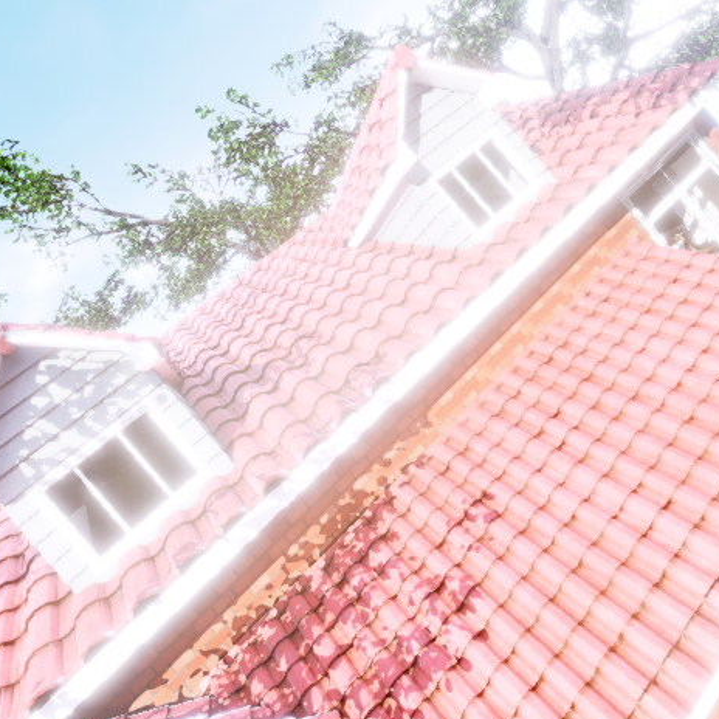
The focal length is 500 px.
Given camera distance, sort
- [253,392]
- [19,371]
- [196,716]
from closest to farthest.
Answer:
[196,716] < [19,371] < [253,392]

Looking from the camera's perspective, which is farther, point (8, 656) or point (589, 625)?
point (8, 656)

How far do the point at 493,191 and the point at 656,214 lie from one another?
2498 mm

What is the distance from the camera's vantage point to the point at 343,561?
5.51 m

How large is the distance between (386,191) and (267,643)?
5.74m

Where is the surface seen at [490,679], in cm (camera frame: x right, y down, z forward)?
(110, 267, 433)

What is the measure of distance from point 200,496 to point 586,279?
585 cm

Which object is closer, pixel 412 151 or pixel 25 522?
pixel 25 522

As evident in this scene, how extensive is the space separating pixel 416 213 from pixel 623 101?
4331mm

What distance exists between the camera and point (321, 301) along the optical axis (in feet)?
25.5

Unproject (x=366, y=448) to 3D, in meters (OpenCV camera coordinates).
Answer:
(0.08, 1.04, 5.96)

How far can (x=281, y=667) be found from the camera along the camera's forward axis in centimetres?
502

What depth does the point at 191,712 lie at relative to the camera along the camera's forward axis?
4.89m

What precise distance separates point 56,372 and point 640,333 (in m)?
6.77

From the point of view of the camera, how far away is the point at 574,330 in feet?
21.6

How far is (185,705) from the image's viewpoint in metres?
4.95

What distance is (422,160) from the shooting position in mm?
6762

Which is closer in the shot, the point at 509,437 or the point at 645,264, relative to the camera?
the point at 509,437

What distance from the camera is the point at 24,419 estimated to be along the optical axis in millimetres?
5144

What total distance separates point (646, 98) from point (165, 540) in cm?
926

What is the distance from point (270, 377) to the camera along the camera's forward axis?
6.65m

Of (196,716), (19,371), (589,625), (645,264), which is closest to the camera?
(589,625)

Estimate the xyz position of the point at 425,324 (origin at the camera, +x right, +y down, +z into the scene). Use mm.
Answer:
(767, -424, 5790)
